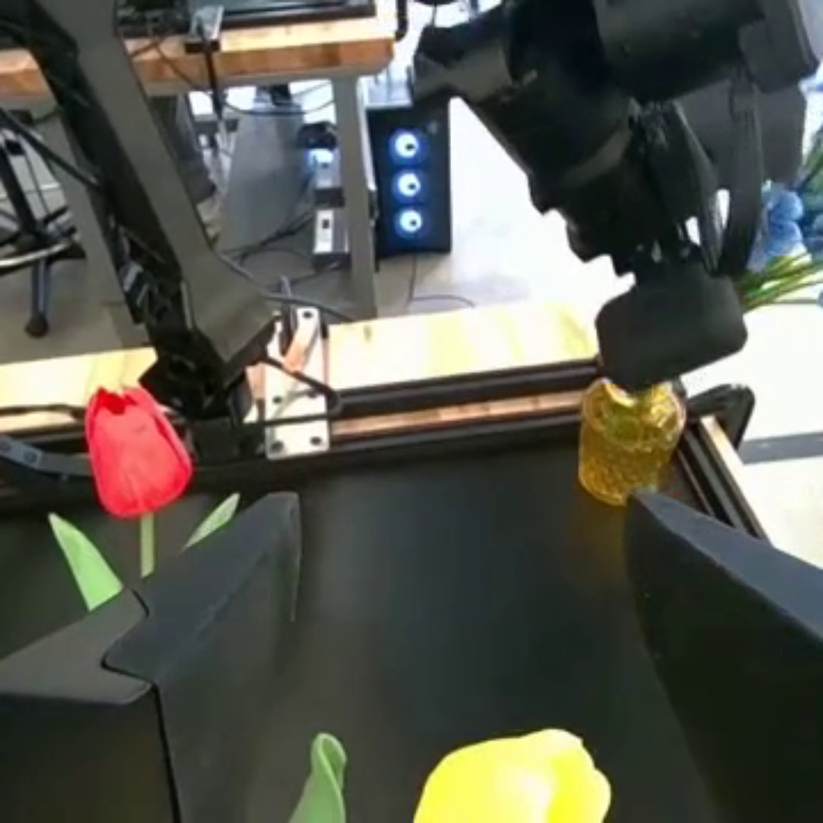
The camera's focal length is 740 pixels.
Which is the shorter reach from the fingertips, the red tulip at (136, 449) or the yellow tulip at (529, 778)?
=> The yellow tulip
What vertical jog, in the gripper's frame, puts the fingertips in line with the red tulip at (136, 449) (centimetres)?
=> Down by 4.7 centimetres
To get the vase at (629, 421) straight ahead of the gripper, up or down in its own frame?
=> Down
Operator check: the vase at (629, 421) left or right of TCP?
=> Right
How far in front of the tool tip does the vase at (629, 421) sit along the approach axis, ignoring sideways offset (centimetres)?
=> Roughly 37.9 centimetres
